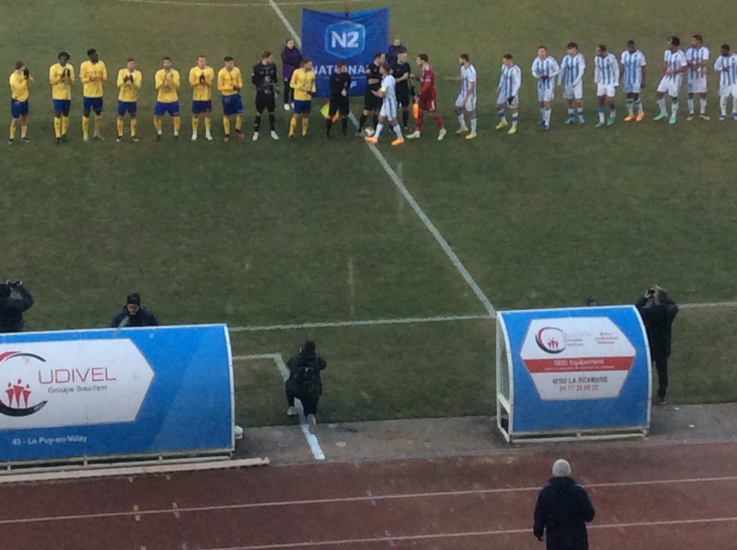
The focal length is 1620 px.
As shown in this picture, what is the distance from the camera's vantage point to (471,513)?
1584cm

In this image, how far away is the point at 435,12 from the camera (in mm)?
36263

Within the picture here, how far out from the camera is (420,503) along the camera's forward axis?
16042 mm

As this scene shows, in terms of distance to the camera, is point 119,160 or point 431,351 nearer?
point 431,351

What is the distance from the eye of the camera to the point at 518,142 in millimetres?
27561

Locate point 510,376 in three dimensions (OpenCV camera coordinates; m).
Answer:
(1.50, 1.07, 17.15)

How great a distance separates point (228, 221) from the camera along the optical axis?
78.3 feet

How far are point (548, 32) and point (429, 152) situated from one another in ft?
28.0

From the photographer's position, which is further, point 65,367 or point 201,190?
point 201,190

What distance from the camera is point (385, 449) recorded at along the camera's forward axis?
1724 cm

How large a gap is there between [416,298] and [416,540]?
6438mm

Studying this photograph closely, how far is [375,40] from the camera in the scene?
2833 cm

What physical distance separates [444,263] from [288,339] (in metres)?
3.30

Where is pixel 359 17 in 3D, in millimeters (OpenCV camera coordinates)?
(-161, -4498, 28260)

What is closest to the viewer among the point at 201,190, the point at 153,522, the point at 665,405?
the point at 153,522

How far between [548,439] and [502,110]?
11.7m

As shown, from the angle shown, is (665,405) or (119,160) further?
(119,160)

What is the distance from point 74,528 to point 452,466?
12.9ft

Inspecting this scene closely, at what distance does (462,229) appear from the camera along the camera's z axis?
2367cm

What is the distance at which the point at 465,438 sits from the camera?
17548 millimetres

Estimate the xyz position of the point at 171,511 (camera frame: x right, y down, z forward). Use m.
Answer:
(-1.93, 2.32, 15.86)

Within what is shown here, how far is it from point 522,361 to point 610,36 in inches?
727

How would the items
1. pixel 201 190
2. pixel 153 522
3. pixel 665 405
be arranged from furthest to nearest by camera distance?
pixel 201 190
pixel 665 405
pixel 153 522
